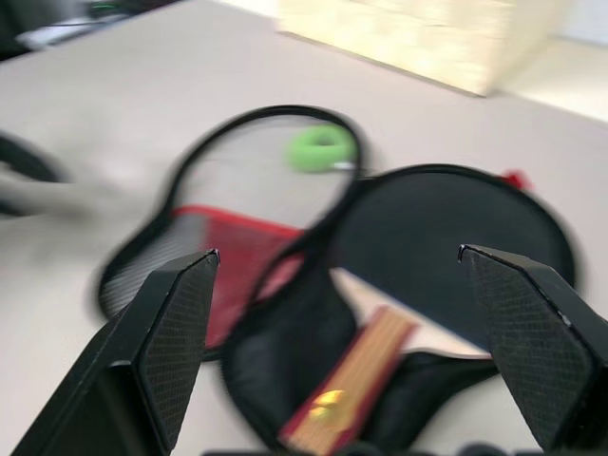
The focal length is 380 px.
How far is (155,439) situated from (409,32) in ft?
1.455

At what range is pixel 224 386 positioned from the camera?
22.1cm

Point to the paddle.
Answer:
(418, 247)

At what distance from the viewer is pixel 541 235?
0.873ft

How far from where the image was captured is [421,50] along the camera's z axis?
1.333 feet

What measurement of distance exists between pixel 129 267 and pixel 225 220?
7.9 centimetres

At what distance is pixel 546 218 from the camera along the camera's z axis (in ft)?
0.902

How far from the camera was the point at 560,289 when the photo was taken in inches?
2.90

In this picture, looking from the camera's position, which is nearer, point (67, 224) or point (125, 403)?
point (125, 403)

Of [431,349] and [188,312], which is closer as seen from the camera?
[188,312]

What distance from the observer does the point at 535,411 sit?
0.239 ft

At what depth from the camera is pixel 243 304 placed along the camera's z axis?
24.6 cm

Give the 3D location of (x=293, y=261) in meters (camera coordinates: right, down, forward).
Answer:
(-0.004, 0.024, 0.263)

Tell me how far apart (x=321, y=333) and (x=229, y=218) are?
0.123 metres

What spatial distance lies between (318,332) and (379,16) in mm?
364

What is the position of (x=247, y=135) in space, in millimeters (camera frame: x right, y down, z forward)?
(-51, -91, 370)

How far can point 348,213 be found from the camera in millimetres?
287

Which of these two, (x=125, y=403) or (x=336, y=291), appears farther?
(x=336, y=291)
